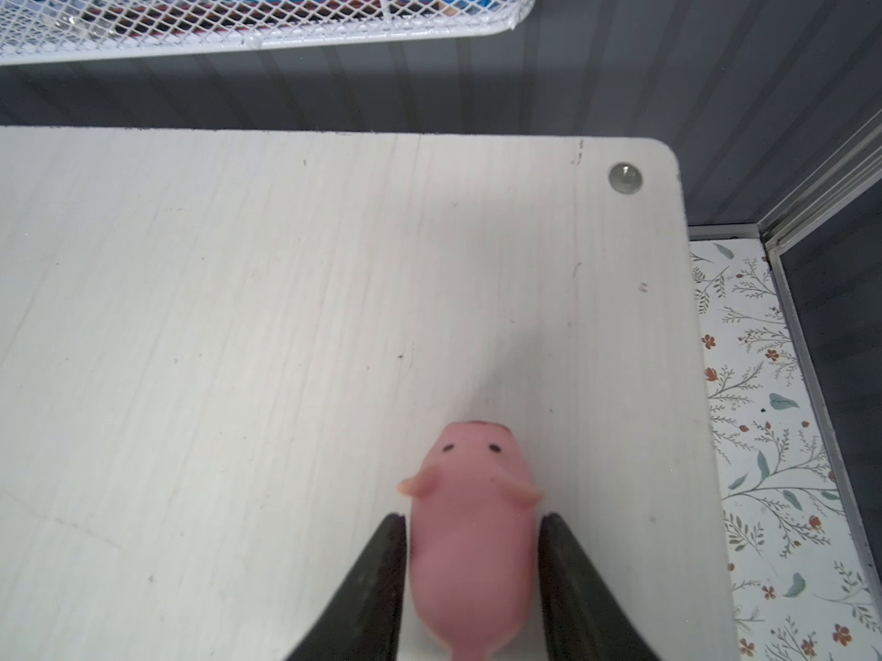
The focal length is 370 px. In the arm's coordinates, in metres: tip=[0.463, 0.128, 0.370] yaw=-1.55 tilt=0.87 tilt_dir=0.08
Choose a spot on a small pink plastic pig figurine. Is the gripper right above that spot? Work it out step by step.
Small pink plastic pig figurine: at (472, 568)
Going straight down, the gripper lands at: (469, 533)
Gap right in the image ≈ 0.002 m
Gap up in the image ≈ -0.004 m
Image right, in the arm's axes = (cos(yaw), sin(yaw)) = (cos(-1.55), sin(-1.55)) = (0.021, -1.000)
Image up, in the arm's axes = (-sin(yaw), cos(yaw)) = (1.000, 0.021)
Move = gap right * image right + gap up * image up = 0.002 * (0.021, -1.000) + (-0.004) * (1.000, 0.021) = (-0.004, -0.002) m
Target = tip + move = (0.463, 0.128) + (-0.004, -0.002) = (0.459, 0.126) m
Distance to move = sqrt((-0.004)^2 + (-0.002)^2) = 0.004 m
Lined up (within 0.02 m)? 0.004 < 0.02, so yes
